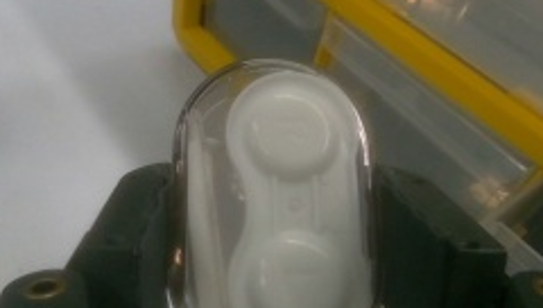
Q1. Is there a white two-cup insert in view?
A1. Yes.

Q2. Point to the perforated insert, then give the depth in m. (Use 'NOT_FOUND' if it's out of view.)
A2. NOT_FOUND

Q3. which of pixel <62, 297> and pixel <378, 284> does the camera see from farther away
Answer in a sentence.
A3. Pixel <378, 284> is farther.

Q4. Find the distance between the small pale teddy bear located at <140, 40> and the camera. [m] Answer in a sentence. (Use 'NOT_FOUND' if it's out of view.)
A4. NOT_FOUND

